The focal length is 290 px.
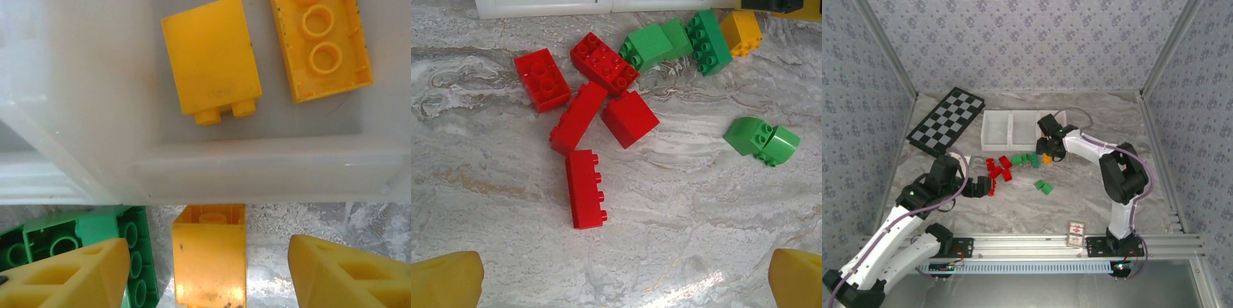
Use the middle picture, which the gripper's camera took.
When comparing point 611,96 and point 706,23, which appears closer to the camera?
point 611,96

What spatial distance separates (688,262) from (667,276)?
0.084ft

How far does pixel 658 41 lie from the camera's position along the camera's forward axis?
28.5 cm

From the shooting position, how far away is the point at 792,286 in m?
0.080

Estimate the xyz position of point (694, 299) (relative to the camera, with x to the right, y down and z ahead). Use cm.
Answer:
(7.4, 13.8, 26.7)

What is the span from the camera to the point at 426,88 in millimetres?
245

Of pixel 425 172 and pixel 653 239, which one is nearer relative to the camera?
pixel 425 172

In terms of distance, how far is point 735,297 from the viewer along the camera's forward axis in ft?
0.913

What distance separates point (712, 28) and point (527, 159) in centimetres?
23.8

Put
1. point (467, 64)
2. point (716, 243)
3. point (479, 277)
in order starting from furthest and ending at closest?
point (716, 243) → point (467, 64) → point (479, 277)

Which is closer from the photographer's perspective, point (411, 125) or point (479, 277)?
point (479, 277)

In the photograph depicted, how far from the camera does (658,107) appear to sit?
304 mm

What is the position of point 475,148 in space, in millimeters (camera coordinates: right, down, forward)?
(-120, -5, 245)

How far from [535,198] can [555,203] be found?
17 millimetres

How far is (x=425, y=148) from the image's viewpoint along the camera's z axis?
0.234m

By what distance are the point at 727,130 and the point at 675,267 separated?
16.0 cm

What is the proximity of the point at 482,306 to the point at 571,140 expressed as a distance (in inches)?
5.76

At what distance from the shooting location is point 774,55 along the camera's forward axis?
0.372 m

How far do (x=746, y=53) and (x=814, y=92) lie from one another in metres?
0.119

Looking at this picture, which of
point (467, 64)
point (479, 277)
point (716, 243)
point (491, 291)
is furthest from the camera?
point (716, 243)

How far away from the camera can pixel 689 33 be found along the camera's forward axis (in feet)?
1.067

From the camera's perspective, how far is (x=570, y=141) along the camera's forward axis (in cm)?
23.8

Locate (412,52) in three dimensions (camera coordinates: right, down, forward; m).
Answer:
(-0.175, -0.088, 0.249)
